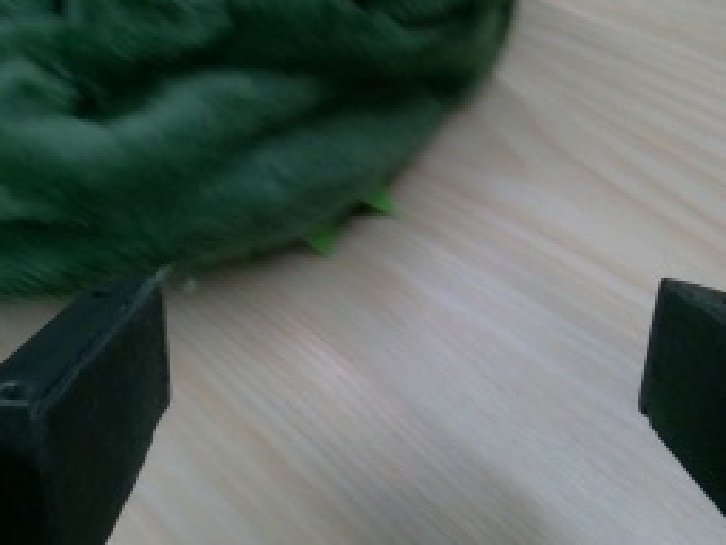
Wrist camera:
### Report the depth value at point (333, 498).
~13.7 cm.

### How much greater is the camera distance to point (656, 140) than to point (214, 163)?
~4.4 cm.

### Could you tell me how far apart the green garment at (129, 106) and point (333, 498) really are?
~9.9 cm.

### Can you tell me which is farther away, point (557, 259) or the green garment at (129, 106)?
Point (557, 259).

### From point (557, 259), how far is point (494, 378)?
~3.9 cm.

